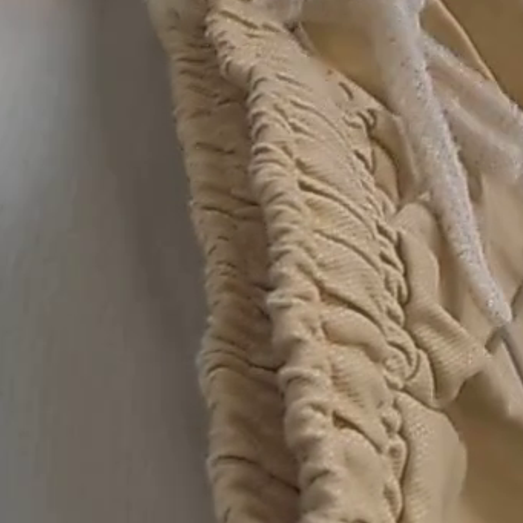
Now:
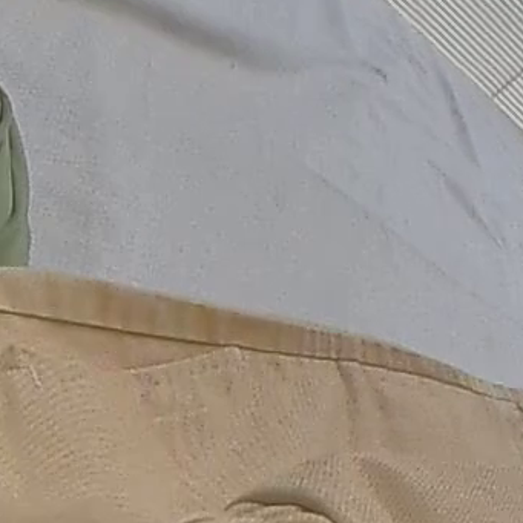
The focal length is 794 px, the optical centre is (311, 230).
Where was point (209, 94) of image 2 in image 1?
out of view
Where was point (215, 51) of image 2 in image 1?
out of view
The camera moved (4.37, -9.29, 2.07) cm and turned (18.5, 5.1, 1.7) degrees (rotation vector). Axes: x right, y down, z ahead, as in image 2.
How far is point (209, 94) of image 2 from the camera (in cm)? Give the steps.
Same point in image 1: out of view, so can't triangulate
Depth: about 49.4 cm
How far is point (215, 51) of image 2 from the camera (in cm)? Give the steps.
Same point in image 1: out of view, so can't triangulate
Depth: about 54.1 cm
